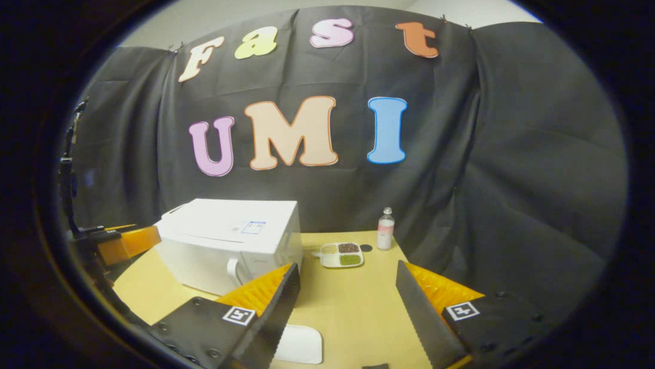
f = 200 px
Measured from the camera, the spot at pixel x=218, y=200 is 60.0 centimetres away.
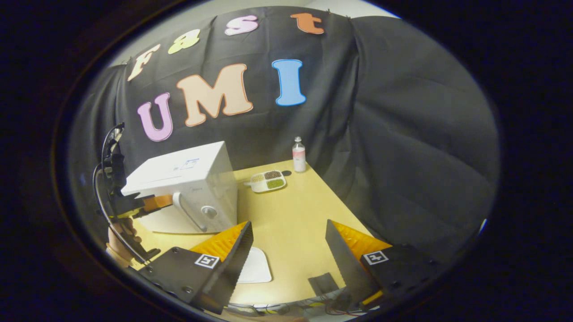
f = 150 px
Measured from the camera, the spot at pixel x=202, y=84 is 50.0 centimetres away.
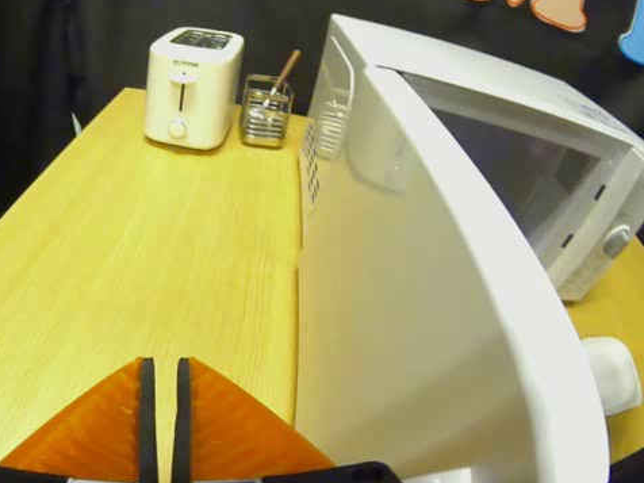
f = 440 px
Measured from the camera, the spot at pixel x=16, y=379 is 26.0 centimetres away.
